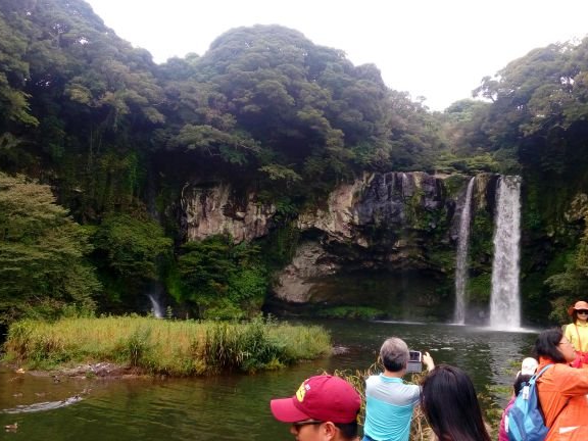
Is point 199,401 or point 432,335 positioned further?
point 432,335

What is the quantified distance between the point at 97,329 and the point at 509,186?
21.9 metres

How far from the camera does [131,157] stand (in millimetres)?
24874

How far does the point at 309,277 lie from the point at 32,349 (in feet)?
58.7

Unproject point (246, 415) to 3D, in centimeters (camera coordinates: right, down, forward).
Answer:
(-72, 298, 776)

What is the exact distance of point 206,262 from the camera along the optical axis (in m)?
24.2

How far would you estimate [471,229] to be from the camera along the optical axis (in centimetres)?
2649

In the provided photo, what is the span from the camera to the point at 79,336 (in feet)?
37.1

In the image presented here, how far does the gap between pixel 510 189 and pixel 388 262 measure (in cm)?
739

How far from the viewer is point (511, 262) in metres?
25.8

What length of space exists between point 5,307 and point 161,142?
12.7 m

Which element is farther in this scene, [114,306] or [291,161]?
[291,161]

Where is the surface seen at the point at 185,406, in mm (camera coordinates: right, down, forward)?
(-1736, 2973, 8117)

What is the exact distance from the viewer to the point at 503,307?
84.0 feet

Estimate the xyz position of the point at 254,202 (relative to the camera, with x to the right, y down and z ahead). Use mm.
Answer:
(-2058, -936, 26609)

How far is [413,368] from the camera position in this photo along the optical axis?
316 cm

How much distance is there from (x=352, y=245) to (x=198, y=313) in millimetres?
8784

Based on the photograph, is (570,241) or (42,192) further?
(570,241)

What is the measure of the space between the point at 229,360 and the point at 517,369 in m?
6.62

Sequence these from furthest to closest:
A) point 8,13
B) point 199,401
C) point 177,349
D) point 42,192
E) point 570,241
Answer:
point 570,241 > point 8,13 > point 42,192 > point 177,349 > point 199,401

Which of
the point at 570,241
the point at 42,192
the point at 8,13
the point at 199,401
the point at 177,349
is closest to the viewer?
the point at 199,401

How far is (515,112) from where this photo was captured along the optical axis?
28344 mm

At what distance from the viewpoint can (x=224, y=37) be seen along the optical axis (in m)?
29.0
